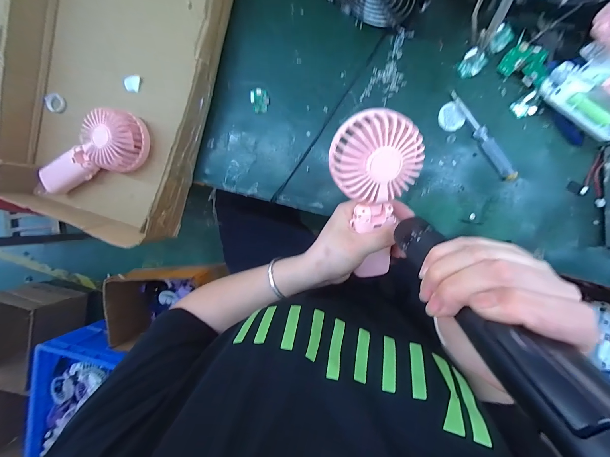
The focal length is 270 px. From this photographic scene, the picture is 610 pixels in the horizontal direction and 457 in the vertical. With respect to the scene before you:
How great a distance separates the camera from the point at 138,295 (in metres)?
1.01

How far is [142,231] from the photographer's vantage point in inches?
14.12

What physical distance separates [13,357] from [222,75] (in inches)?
54.07

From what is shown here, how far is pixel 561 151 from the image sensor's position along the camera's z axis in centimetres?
33.3

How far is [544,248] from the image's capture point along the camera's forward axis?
13.56 inches

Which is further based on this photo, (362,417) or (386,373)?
(386,373)

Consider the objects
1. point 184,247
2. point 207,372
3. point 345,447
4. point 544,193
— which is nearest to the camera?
point 345,447

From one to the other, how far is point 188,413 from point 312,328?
0.398 feet

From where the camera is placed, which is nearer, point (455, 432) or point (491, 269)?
point (491, 269)

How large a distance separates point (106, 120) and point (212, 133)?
13.9 cm

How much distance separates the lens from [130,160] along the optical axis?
400mm

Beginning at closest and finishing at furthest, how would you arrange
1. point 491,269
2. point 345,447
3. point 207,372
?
point 491,269 → point 345,447 → point 207,372

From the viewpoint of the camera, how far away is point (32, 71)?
398mm

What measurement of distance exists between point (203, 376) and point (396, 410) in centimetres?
16.4

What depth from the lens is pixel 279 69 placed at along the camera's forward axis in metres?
0.38

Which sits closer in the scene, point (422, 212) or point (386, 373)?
point (386, 373)

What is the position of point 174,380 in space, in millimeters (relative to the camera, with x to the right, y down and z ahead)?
(-113, 131, 231)

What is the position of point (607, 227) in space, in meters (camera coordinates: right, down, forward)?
(0.366, -0.002, 0.325)

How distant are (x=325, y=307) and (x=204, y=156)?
0.29 meters

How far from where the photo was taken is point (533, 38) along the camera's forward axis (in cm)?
32.0

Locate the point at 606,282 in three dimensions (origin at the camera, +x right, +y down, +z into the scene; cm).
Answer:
(38.3, 6.9, 34.1)

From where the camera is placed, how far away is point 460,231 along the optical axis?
0.35m

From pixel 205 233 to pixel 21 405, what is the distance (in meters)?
0.88
